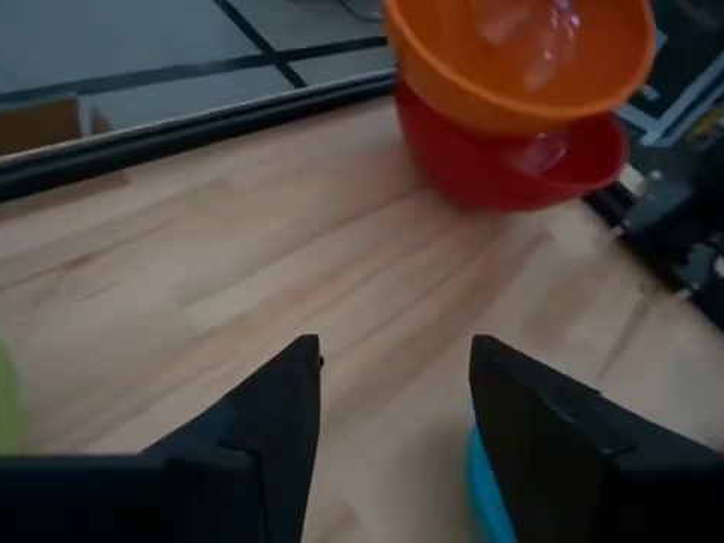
Q1. What's the camera depth reading for the spot at <74, 436>? In cm, please.
A1. 27.2 cm

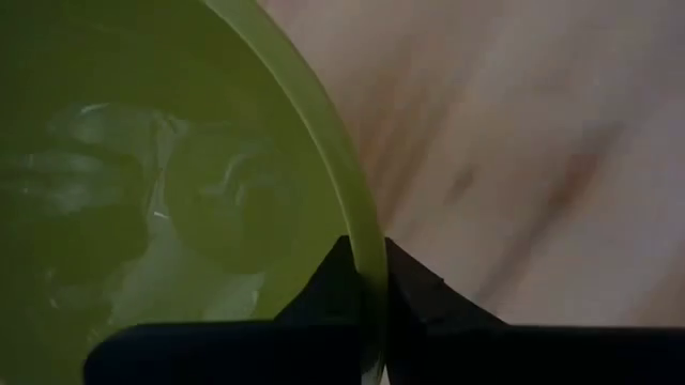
Q2. What's the camera depth reading for the spot at <134, 29>? In cm, please.
A2. 10.8 cm

